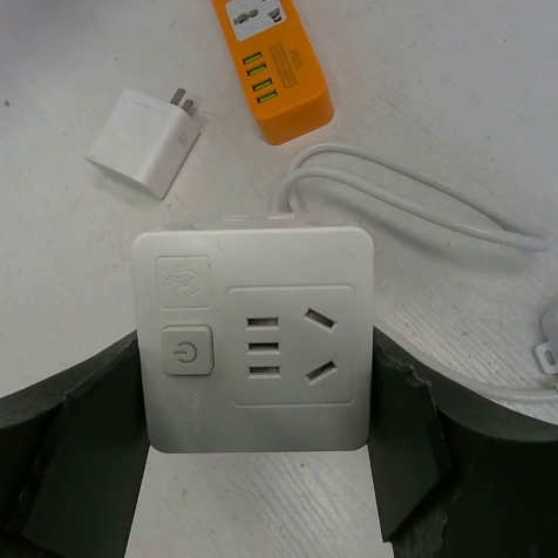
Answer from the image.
### With zero at the image's left edge, would a horizontal ruler reading at the white plug exceed one at the orange strip?
no

### If I crop a thin strip at a time from the right side, which of the white socket cube @ (253,277) or the white plug stays in the picture longer?
the white plug

